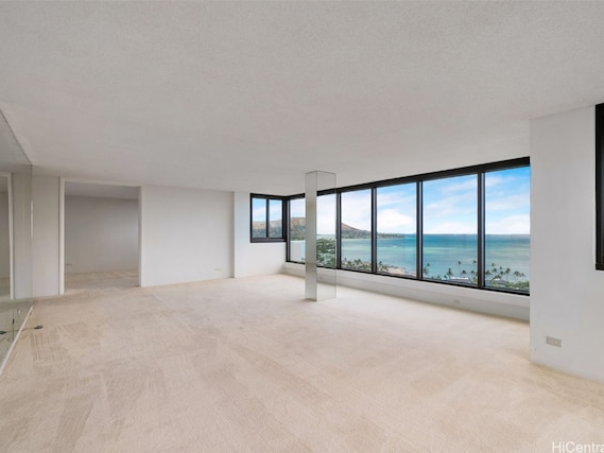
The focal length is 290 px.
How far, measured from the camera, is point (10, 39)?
178cm

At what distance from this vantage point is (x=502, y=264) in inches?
204

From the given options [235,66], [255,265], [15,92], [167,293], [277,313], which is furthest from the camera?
[255,265]

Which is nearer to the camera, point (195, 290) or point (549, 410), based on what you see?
point (549, 410)

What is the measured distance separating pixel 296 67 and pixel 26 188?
509cm

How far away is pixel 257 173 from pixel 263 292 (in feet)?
8.71

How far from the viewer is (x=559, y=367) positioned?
290 centimetres

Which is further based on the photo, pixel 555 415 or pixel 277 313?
pixel 277 313

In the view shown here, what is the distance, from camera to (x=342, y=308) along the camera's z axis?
5.26m

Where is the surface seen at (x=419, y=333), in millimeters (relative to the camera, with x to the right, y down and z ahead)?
(1584, 1443, 3934)

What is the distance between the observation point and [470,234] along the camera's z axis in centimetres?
540

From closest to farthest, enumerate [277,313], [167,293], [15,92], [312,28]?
[312,28] → [15,92] → [277,313] → [167,293]

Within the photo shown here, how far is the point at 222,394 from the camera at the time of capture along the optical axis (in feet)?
8.02

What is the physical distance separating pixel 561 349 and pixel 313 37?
3.62 meters

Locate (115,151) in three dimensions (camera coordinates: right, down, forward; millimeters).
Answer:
(-2803, -1129, 4346)

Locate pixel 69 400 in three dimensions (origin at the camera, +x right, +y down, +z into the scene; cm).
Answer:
(-189, 141, 235)

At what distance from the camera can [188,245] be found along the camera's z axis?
7956 mm

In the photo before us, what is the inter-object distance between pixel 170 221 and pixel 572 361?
312 inches

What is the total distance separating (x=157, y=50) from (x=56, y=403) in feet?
9.13

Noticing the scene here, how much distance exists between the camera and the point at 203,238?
27.0 feet

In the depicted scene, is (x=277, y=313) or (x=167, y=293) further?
(x=167, y=293)

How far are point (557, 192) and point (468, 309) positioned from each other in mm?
2851

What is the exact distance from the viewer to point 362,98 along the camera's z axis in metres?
2.59
